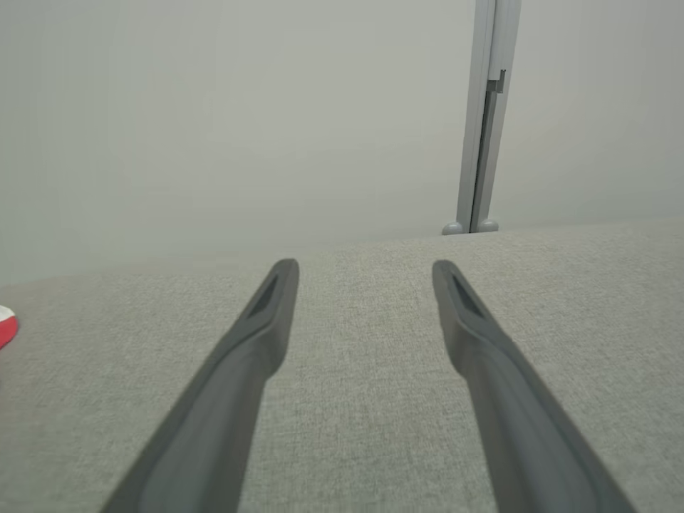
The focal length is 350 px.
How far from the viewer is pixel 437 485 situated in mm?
145

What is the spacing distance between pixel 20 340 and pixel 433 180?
1.843 feet

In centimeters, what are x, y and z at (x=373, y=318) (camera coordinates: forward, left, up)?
(24.1, -2.2, -4.3)

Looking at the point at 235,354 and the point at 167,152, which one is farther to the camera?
the point at 167,152

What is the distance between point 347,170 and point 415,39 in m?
0.23

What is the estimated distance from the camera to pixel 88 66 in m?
0.52

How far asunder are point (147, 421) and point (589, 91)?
2.354 feet

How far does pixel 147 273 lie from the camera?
34.2cm

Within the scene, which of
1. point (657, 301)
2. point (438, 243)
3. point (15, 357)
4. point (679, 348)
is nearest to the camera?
point (679, 348)

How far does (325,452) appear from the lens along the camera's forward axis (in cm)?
16.3

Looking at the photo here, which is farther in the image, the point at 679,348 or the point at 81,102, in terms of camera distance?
the point at 81,102

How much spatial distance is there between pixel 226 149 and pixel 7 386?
0.44 meters

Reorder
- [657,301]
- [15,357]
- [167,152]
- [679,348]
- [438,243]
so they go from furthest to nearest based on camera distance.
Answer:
1. [167,152]
2. [438,243]
3. [15,357]
4. [657,301]
5. [679,348]

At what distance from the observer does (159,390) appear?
0.682 feet

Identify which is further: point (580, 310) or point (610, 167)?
point (610, 167)

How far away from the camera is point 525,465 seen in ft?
0.17

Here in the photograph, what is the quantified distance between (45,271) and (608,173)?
42.82 inches

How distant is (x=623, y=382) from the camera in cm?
17.2

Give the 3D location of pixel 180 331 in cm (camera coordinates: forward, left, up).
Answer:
(25.4, 11.2, -5.2)

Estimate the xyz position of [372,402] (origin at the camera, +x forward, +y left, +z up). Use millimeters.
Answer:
(183, -16, -77)

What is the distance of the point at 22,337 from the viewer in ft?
0.90

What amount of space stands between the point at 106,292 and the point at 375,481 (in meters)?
0.28

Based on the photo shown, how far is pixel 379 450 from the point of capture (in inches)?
6.34
